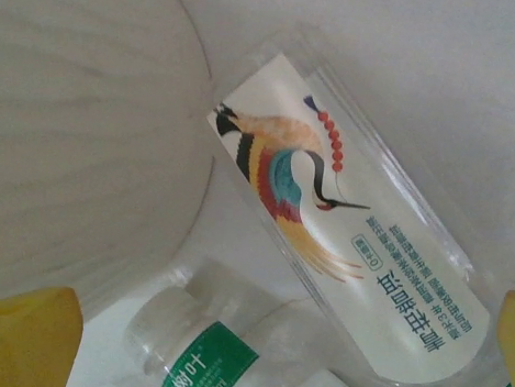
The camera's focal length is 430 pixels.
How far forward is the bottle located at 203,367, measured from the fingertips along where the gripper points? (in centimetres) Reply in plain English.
Moving straight along its axis, the tool tip reaches the level of the bottle located at 203,367 after 6.1 cm.

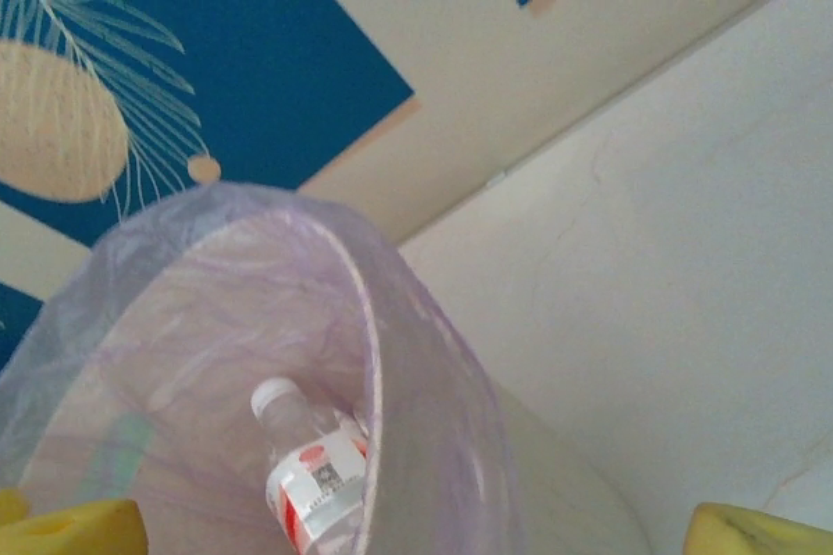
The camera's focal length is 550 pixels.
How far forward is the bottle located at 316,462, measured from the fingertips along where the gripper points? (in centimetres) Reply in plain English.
Moving straight along its axis, the tool tip reaches the level of the bottle located at 316,462 after 15.1 cm.

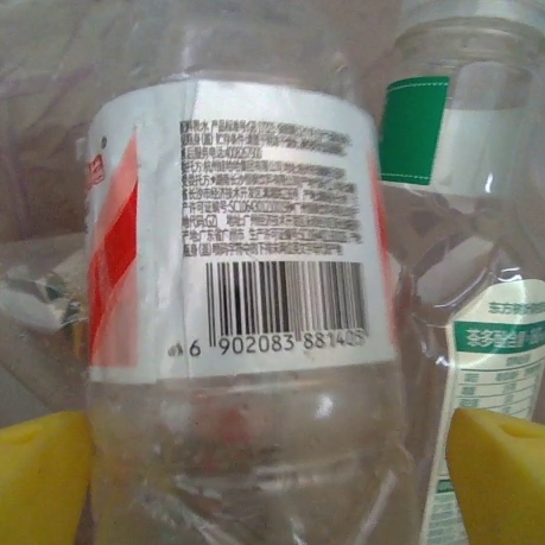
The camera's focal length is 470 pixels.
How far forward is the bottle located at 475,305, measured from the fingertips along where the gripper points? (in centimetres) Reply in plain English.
Moving straight along its axis, the tool tip reaches the level of the bottle located at 475,305 after 2.7 cm.

